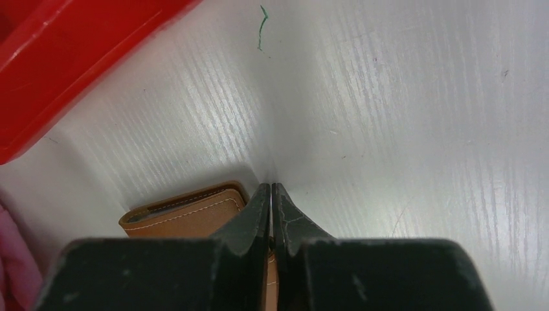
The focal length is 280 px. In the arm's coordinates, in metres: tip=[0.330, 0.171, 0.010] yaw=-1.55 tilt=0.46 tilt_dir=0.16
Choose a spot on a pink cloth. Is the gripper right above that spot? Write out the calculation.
Pink cloth: pixel (19, 273)
Spot straight below the gripper: (270, 184)
Gap right in the image ≈ -0.153 m
Gap up in the image ≈ -0.058 m
Image right, in the arm's axes = (cos(yaw), sin(yaw)) = (cos(-1.55), sin(-1.55)) = (0.021, -1.000)
Image up, in the arm's axes = (-sin(yaw), cos(yaw)) = (1.000, 0.021)
Move = gap right × image right + gap up × image up = -0.153 × (0.021, -1.000) + (-0.058) × (1.000, 0.021) = (-0.061, 0.152) m
Target = tip + move = (0.330, 0.171) + (-0.061, 0.152) = (0.269, 0.323) m
Distance to move = √((-0.061)² + 0.152²) = 0.164 m
Lined up (within 0.02 m)? 0.164 ≥ 0.02, so no
